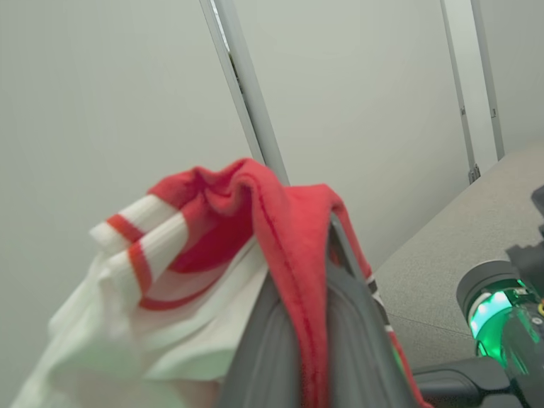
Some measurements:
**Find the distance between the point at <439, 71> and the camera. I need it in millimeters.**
about 1277mm

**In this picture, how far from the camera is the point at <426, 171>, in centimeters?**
about 122.7cm

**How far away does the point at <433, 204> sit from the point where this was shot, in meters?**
about 1.264m

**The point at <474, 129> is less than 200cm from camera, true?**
yep

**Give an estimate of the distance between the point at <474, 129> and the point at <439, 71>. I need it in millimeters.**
about 291mm

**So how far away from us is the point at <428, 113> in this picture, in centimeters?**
about 123.0cm

